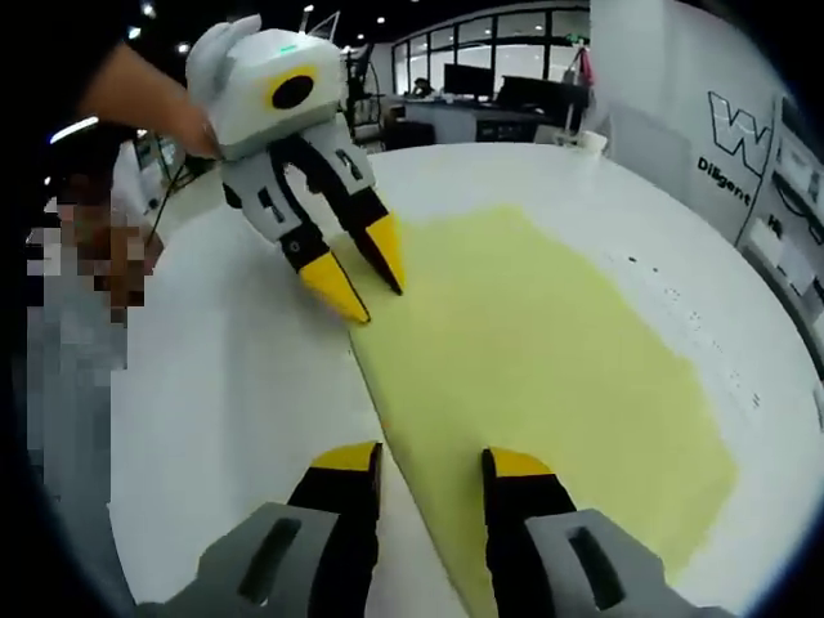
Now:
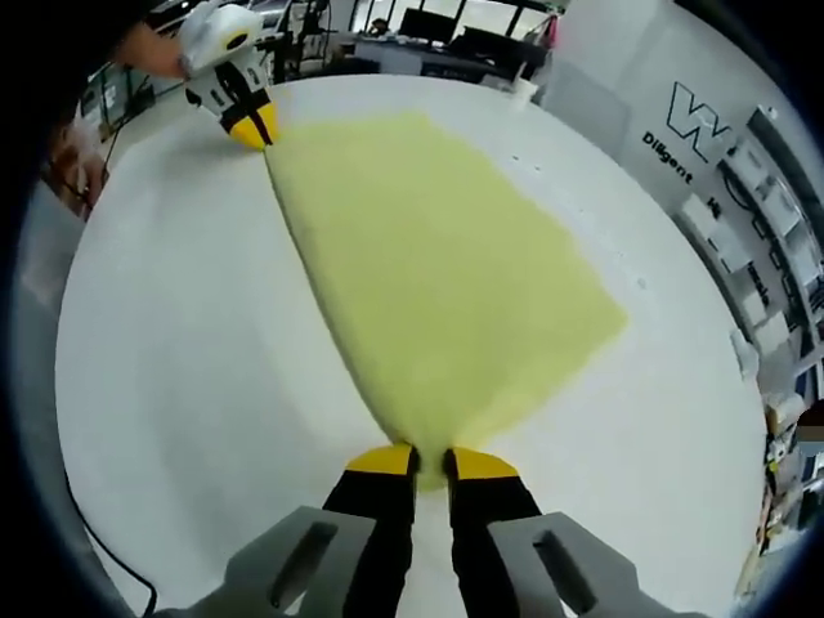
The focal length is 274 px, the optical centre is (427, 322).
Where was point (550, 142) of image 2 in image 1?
[639, 213]
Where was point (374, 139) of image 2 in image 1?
[468, 263]
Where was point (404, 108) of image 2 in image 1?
[487, 196]
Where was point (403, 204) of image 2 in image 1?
[533, 398]
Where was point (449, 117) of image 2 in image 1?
[540, 204]
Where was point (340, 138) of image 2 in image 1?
[424, 264]
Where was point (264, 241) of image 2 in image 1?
hidden
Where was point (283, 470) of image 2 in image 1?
out of view
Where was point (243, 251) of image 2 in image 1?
hidden
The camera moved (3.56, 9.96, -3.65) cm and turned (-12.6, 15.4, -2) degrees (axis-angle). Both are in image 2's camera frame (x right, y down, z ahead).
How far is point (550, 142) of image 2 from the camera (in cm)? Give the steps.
In image 1: (639, 213)
Lens distortion: too large to triangulate
Depth by eye ≈ 41.5 cm
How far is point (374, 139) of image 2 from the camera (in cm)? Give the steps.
In image 1: (468, 263)
Lens distortion: too large to triangulate
Depth by eye ≈ 23.6 cm
